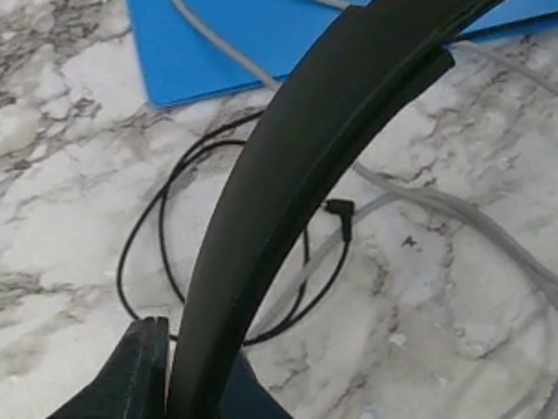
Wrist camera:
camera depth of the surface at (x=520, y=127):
37 cm
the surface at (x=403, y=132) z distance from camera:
36 cm
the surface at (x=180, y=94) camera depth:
35 cm
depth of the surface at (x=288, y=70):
35 cm
